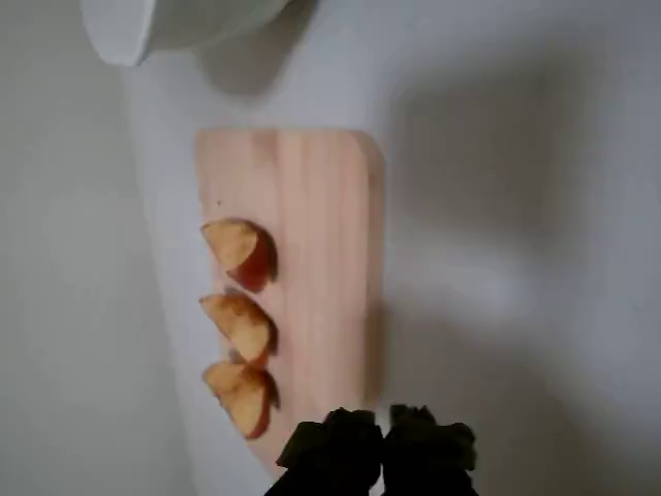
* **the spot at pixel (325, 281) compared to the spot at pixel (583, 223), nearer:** The spot at pixel (583, 223)
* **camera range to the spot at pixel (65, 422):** 49.7 centimetres
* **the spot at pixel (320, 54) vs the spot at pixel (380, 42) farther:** The spot at pixel (320, 54)
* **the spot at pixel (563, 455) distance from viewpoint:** 11.6 centimetres
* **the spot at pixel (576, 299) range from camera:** 10.1 centimetres
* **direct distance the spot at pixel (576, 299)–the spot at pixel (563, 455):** 5.5 centimetres
